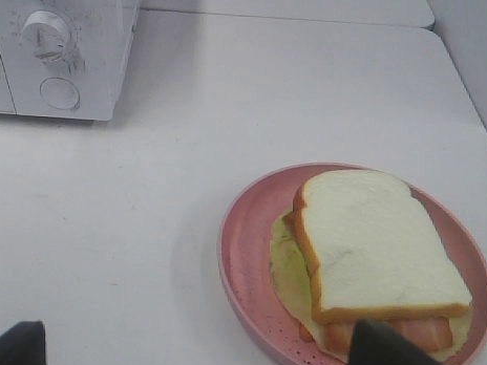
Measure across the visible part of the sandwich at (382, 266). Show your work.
Physical size ~ 12.8 cm
Opposite edges: (291, 315), (438, 236)
Size in the image = sqrt((438 - 291)**2 + (315 - 236)**2) = 167 px
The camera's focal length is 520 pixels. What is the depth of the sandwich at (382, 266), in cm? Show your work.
Depth = focal length * physical size / size in the image = 520 * 12.8 / 167 = 39.9 cm
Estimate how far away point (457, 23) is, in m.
0.633
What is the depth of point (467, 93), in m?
0.599
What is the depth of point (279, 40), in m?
0.647
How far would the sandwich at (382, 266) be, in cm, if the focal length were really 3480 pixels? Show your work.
Depth = focal length * physical size / size in the image = 3480 * 12.8 / 167 = 266.7 cm
